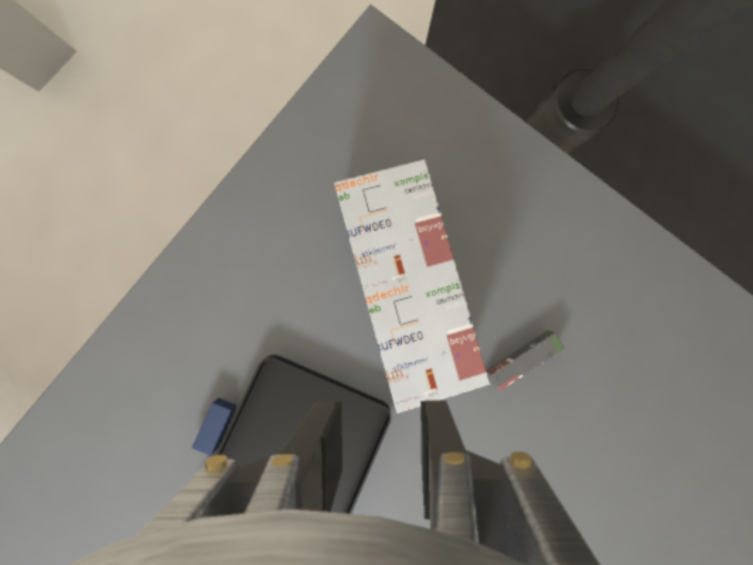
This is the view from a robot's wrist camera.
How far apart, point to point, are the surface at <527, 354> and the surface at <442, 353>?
Approximately 15.9 centimetres
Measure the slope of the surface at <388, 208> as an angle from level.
Approximately 0°
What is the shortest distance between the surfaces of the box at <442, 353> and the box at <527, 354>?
Approximately 2.9 centimetres
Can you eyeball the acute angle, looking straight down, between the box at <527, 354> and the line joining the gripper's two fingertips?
Approximately 30°
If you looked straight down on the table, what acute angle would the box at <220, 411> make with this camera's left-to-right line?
Approximately 67°
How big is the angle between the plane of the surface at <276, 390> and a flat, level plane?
Approximately 0°
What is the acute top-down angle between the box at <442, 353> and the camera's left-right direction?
Approximately 74°
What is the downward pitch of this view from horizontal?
Approximately 89°
